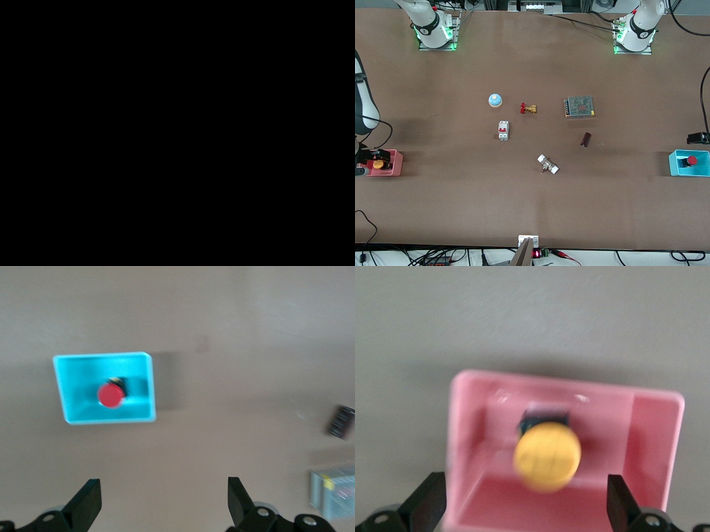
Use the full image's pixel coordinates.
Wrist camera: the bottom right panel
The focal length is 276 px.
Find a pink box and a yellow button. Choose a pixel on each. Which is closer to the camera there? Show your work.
Pink box: pixel (651, 444), depth ≈ 21.3 cm
Yellow button: pixel (547, 457), depth ≈ 16.3 cm
Comparison: 16.3 < 21.3
Answer: yellow button
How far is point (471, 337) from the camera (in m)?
0.235
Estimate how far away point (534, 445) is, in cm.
16.2
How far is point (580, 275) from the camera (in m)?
0.230
